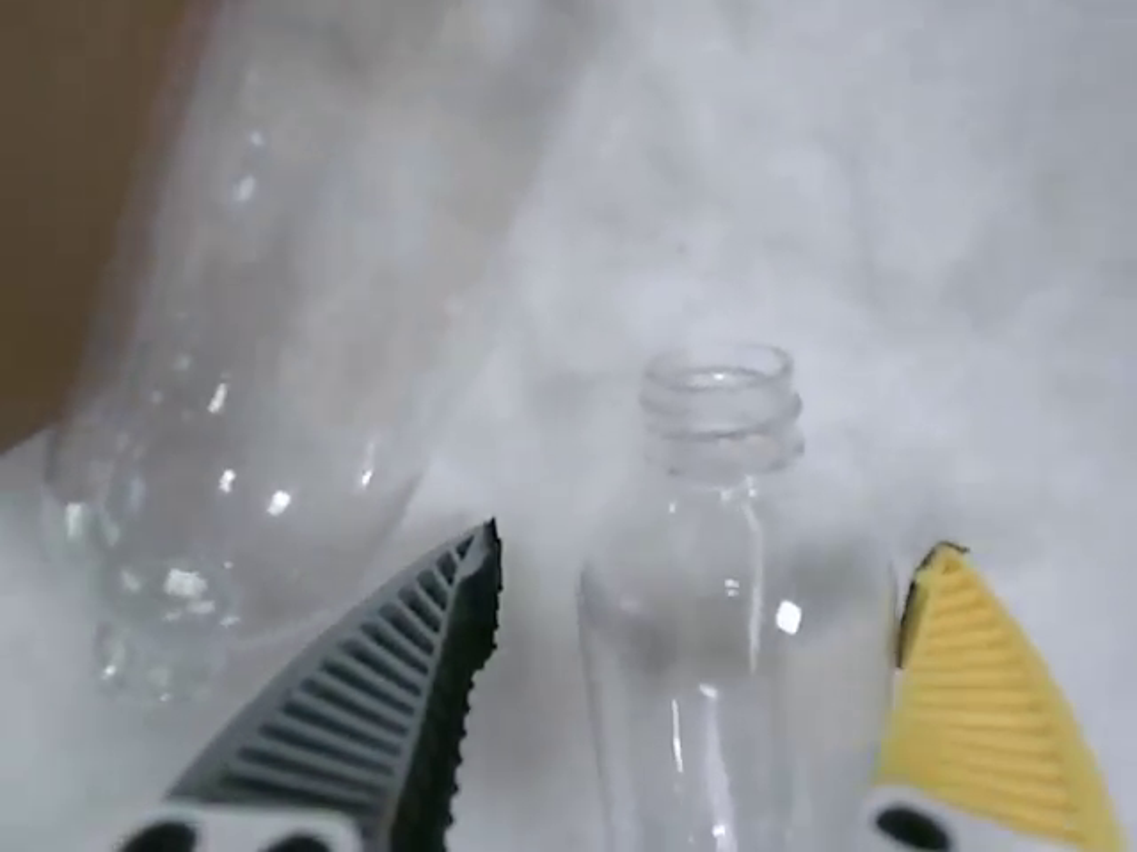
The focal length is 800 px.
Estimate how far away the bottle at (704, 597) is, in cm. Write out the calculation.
Real size ≈ 4.9 cm
Opposite edges: (580, 597), (894, 597)
Size in the image = 894 − 580 = 314 px
Distance from the camera = focal length × real size ÷ size in the image = 800 × 4.9 ÷ 314 = 12.5 cm
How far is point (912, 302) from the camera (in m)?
0.115
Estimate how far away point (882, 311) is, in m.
0.116
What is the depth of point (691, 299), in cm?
11.7
